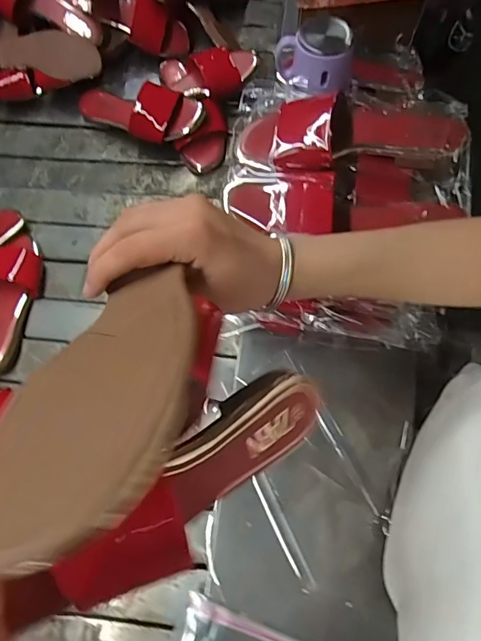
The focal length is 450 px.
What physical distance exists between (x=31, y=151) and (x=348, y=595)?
2.782ft

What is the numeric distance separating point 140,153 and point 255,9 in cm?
40.1

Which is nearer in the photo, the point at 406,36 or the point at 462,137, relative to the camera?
the point at 462,137

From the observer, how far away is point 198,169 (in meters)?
0.760

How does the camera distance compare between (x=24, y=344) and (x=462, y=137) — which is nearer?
(x=462, y=137)

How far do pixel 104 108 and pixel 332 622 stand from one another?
830 mm

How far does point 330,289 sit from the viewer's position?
1.028 ft

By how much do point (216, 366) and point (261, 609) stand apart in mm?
298

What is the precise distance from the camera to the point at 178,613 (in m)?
0.528

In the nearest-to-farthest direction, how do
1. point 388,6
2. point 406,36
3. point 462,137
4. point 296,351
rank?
point 462,137 → point 296,351 → point 388,6 → point 406,36

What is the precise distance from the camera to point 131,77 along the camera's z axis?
0.872 m

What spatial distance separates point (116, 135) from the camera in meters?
0.803

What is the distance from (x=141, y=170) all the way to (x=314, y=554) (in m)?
0.648

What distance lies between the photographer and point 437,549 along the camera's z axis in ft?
1.093

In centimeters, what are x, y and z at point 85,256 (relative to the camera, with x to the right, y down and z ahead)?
(-24.9, -10.3, 72.4)

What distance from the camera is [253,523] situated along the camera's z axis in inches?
21.44

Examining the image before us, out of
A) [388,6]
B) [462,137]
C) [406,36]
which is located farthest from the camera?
[406,36]

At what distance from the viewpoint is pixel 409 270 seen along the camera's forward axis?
12.25 inches

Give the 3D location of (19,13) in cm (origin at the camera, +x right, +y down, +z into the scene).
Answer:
(-39.2, -54.6, 80.1)

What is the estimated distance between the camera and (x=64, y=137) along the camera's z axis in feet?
2.669

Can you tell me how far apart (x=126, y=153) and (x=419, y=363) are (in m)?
0.596

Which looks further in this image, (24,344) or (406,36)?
(406,36)

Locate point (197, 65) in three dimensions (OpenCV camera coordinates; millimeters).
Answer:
(-72, -431, 763)
